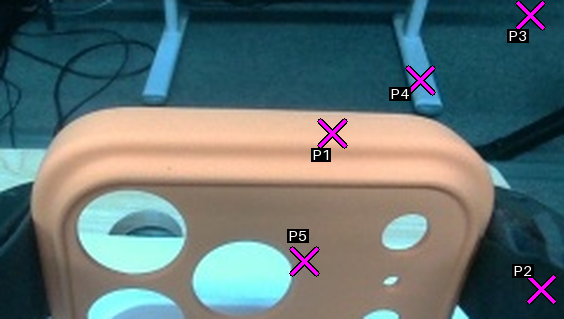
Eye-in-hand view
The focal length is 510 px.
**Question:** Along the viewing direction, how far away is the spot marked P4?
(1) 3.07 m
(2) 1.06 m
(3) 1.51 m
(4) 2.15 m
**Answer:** 3

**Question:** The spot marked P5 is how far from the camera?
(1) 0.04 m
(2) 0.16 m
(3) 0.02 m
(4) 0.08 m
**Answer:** 4

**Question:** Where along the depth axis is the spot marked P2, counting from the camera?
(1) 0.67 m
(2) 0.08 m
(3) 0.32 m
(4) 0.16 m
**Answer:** 2

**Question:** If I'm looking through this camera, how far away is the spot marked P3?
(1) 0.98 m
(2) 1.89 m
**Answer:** 2

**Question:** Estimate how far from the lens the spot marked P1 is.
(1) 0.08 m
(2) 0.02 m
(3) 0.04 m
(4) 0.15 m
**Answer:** 1

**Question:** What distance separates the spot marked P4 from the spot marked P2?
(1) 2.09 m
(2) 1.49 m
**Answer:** 2

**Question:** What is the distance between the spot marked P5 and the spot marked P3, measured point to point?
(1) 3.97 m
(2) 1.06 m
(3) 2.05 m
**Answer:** 3

